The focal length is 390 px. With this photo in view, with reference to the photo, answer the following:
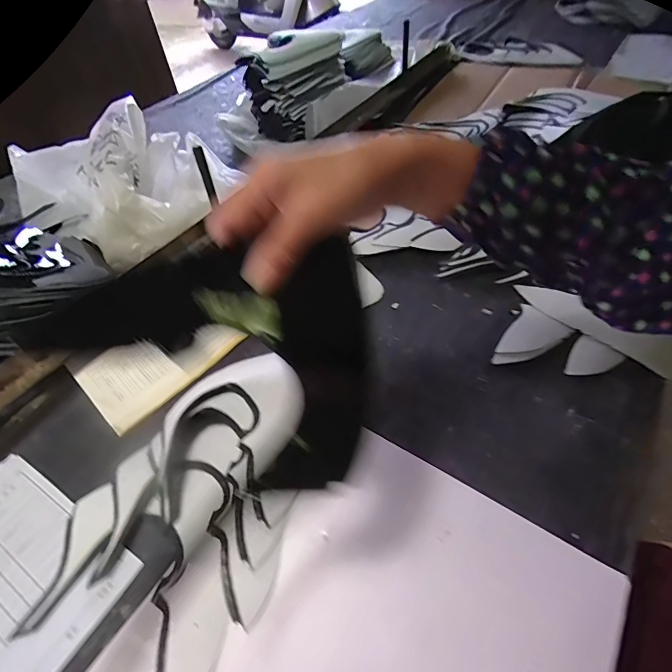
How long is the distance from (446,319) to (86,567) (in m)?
0.447

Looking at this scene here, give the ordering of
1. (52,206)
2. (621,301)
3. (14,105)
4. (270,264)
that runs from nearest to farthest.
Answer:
(270,264) → (621,301) → (52,206) → (14,105)

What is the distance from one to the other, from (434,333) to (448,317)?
32mm

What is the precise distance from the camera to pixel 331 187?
0.762 feet

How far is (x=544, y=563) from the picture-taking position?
0.324 meters

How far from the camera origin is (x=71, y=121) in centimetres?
186.7

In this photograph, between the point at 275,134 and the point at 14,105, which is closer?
the point at 275,134

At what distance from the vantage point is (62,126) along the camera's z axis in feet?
6.064

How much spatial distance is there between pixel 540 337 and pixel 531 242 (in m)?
0.215

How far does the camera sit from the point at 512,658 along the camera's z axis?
28.9cm

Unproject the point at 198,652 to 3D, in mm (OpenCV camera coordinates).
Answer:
(-105, 243, 303)

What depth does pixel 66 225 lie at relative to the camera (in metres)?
0.667

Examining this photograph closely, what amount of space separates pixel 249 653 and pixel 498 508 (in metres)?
0.233

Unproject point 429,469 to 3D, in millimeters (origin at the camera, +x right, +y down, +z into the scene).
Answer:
(89, 127, 377)

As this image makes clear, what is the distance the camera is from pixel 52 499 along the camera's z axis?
39.2 centimetres

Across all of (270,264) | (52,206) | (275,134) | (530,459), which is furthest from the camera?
(275,134)

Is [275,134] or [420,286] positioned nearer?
[420,286]

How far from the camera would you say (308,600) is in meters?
0.315

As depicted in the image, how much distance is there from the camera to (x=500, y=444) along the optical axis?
38.8 centimetres

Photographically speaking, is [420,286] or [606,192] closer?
[606,192]

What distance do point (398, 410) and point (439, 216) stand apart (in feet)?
0.682

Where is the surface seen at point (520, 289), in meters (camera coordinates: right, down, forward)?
(0.233, -0.059, 0.499)

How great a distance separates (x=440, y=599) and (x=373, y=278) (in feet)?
1.220
